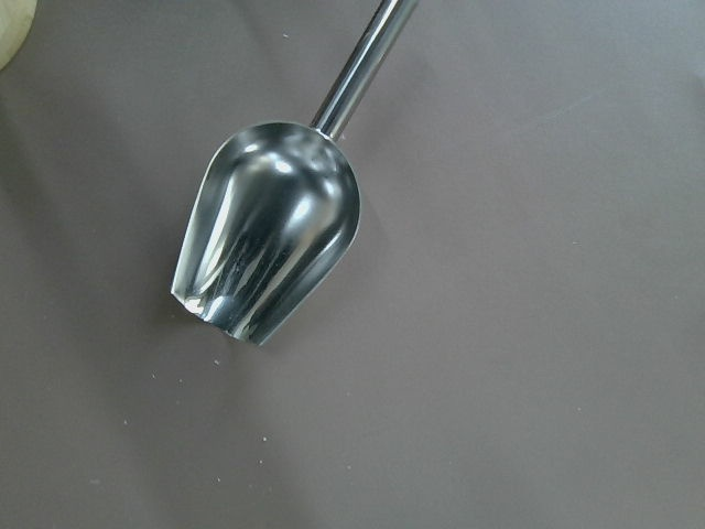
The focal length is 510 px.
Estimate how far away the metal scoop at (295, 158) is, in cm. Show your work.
True size ~ 7.6 cm
Edge pixels: (232, 137), (354, 178)
Size in the image = sqrt((354 - 232)**2 + (178 - 137)**2) = 129 px
Distance from the camera = focal length * true size / size in the image = 510 * 7.6 / 129 = 30.0 cm
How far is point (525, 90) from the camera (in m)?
0.346
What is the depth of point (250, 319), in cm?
32.9
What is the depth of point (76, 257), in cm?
34.4
